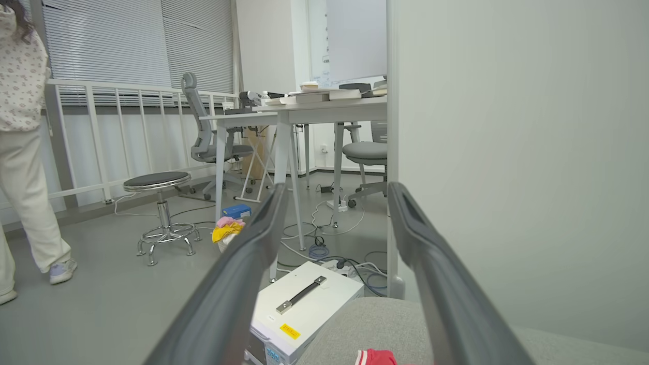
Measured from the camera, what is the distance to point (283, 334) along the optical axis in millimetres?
675

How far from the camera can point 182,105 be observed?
8.904 ft

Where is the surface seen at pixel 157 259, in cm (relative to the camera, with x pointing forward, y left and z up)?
(144.4, 96.1, -44.1)

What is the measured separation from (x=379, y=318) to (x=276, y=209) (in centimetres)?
43.8

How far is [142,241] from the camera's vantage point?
1.482 meters

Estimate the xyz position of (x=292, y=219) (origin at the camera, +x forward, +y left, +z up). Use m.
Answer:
(1.919, 0.245, -0.276)

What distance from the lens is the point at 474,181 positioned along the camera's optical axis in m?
0.567

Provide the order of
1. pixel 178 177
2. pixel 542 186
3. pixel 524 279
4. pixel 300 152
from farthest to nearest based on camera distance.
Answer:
1. pixel 300 152
2. pixel 178 177
3. pixel 524 279
4. pixel 542 186

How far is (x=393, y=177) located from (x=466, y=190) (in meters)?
0.173

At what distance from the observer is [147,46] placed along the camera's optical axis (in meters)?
2.285

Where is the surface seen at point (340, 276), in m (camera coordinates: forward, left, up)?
(0.889, -0.057, -0.328)

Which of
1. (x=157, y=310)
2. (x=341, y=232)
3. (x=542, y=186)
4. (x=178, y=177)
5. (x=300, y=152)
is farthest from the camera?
(x=300, y=152)

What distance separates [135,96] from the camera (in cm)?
229.2

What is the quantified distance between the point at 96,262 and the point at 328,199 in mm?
1702

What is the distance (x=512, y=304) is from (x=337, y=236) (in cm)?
110.5

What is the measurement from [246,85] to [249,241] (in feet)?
11.165

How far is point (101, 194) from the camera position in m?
2.297

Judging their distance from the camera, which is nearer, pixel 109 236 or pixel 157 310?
pixel 157 310

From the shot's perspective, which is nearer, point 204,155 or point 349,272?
point 349,272

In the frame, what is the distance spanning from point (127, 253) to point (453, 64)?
191.2cm

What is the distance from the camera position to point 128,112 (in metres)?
2.306

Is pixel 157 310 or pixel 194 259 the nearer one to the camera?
pixel 157 310

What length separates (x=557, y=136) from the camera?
1.539ft
